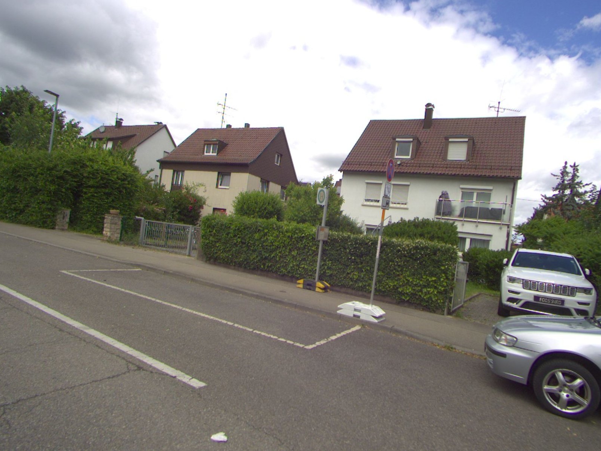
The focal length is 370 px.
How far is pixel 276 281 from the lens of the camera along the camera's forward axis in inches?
403

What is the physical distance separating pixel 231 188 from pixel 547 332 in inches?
1091

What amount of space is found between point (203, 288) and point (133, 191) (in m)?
13.3

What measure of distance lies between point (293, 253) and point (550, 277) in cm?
620

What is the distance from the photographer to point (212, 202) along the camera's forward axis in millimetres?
30865

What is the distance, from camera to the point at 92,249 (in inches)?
498

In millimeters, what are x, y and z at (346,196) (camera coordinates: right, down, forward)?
(3198, -1898, 25448)

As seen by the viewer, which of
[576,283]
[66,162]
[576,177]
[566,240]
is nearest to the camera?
[576,283]

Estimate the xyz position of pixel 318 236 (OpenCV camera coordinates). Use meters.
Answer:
(0.45, 0.27, 9.35)

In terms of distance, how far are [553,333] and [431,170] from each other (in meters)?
20.2

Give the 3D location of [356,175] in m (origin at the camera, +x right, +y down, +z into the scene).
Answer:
(3.83, -3.28, 25.25)

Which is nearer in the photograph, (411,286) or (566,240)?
(411,286)

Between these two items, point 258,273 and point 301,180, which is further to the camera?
point 301,180

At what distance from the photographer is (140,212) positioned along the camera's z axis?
69.6 ft

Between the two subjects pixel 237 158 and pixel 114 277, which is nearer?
pixel 114 277

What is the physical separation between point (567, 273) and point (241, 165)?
24.3 metres

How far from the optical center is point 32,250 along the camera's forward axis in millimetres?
11120

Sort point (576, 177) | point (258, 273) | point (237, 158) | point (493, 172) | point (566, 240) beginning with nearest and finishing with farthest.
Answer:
point (258, 273) → point (566, 240) → point (493, 172) → point (237, 158) → point (576, 177)

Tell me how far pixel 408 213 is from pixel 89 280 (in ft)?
63.3

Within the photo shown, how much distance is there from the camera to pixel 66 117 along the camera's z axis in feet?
92.5

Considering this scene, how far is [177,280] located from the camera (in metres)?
9.14

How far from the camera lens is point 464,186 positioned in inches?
861

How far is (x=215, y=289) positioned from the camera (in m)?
8.56
